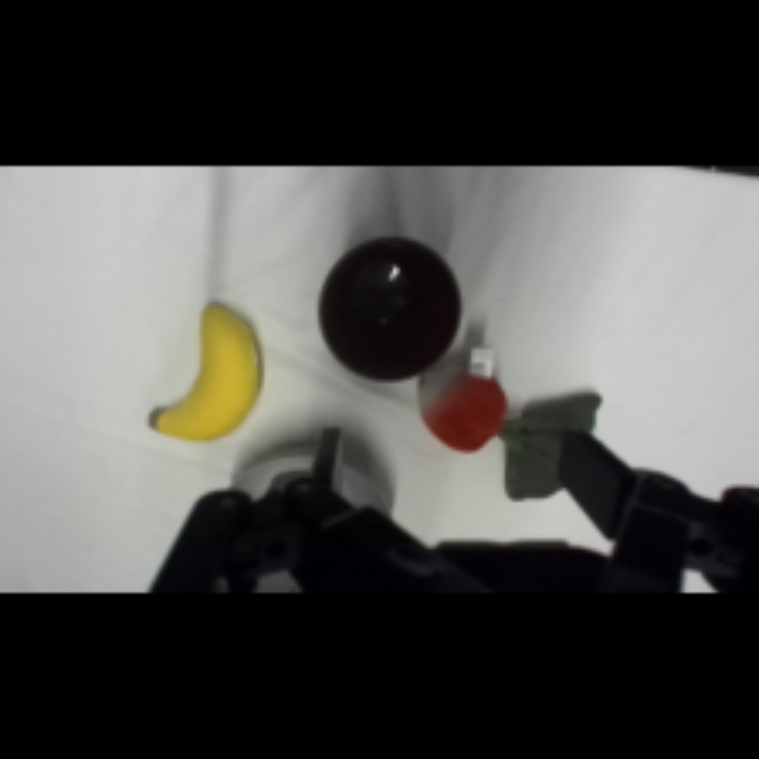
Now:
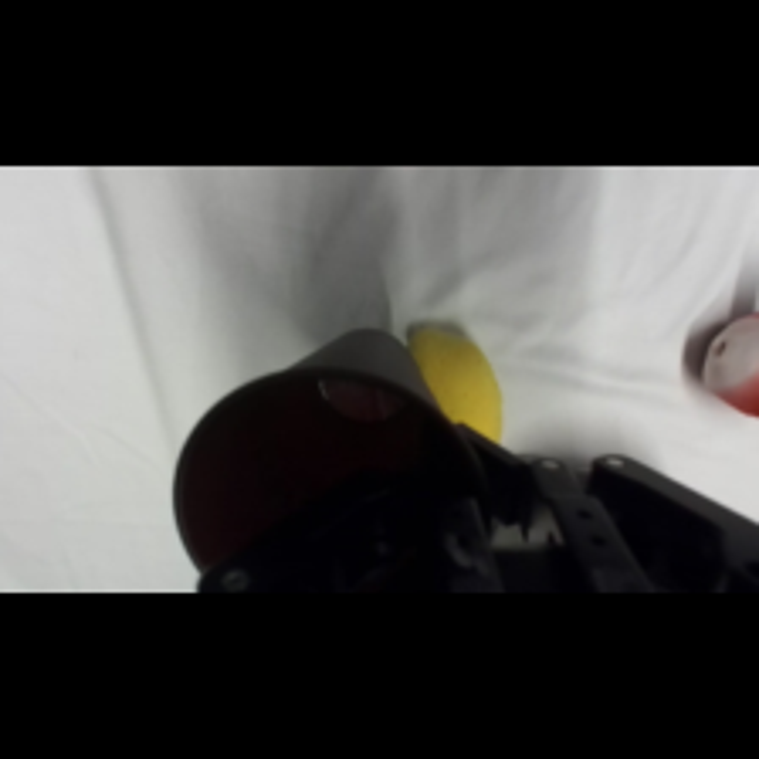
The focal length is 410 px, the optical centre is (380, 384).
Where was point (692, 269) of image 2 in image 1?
hidden
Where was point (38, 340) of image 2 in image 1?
out of view
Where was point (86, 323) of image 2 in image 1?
out of view
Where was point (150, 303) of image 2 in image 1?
[21, 232]
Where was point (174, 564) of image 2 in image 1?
out of view
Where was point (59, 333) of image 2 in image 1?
out of view
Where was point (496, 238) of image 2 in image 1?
[284, 259]
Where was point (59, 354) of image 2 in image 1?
out of view
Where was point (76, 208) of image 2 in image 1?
out of view
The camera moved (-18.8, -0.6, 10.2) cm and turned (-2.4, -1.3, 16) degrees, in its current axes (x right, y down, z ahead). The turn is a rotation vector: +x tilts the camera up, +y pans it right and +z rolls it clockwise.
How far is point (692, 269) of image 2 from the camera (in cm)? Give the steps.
Match in image 1: hidden, so can't triangulate
Depth by eye ≈ 29.6 cm
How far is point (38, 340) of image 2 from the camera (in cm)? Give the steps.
Match in image 1: out of view, so can't triangulate
Depth by eye ≈ 26.0 cm
